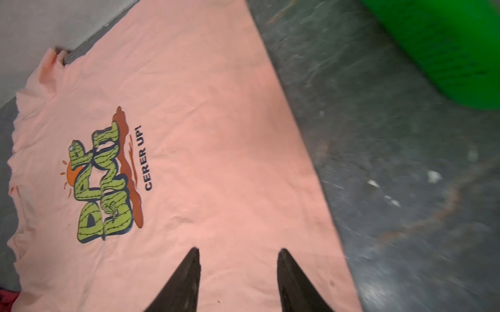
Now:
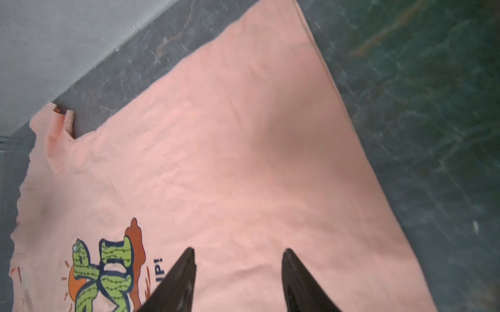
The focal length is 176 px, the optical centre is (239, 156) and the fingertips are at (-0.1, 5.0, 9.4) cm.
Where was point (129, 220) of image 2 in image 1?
[115, 109]
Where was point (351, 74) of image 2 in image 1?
[267, 35]
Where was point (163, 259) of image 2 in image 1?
[142, 125]
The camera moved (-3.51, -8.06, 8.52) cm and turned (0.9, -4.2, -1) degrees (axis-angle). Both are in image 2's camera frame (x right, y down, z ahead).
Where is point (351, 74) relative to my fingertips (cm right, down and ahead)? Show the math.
Match in image 1: (267, 35)
Lens distortion: small
Without the rotation = (267, 35) rotated by (-0.9, 4.2, 1) degrees = (282, 38)
Parallax in x = 282 − 351 = -69 px
Pixels from centre = 282 − 239 = 43 px
Depth = (focal length × move right − pixels from centre × move ahead) ÷ parallax = (176 × (-3.51) − 43 × 8.52) ÷ (-69) = (-617.76 − 366.36) ÷ (-69) = -984.12 ÷ (-69) = 14.3 cm
Right of the camera ≈ 9.1 cm
Down from the camera ≈ -6.3 cm
From the fingertips = (right, down, depth) − fingertips = (9.1, -6.3, 14.3) − (-0.1, 5.0, 9.4) = (9.2, -11.3, 4.9) cm
Is that point where the fingertips would close? no
